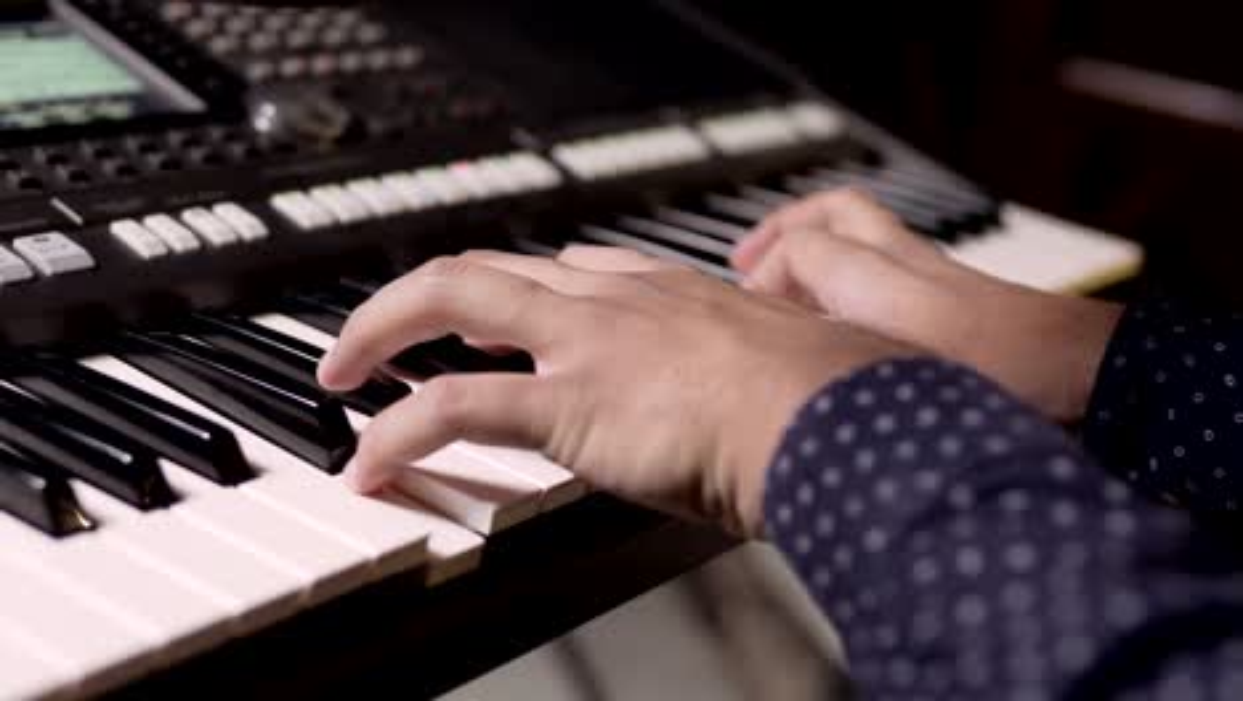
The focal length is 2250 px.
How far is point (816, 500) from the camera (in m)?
0.547
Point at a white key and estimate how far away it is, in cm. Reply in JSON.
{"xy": [293, 468], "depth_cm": 59.0}
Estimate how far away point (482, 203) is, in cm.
77.4
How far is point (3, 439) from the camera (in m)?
0.574
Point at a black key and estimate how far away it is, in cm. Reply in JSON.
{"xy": [413, 357], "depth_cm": 66.1}
